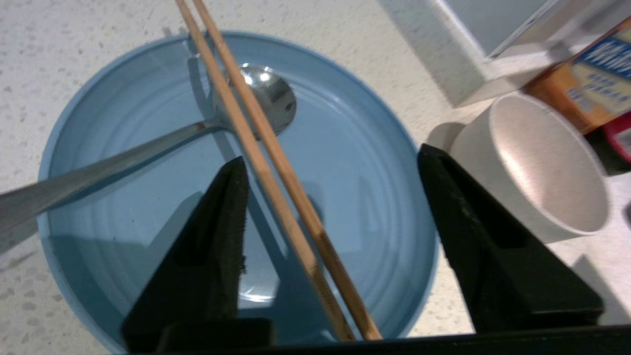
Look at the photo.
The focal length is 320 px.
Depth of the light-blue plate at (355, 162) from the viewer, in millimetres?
About 217 millimetres
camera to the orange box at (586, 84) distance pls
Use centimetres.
About 31.3 centimetres
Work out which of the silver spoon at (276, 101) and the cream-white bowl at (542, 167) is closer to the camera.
The silver spoon
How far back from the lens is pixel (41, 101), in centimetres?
About 16.6 centimetres
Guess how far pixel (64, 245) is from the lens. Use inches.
About 4.8 inches
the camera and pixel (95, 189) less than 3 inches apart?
No
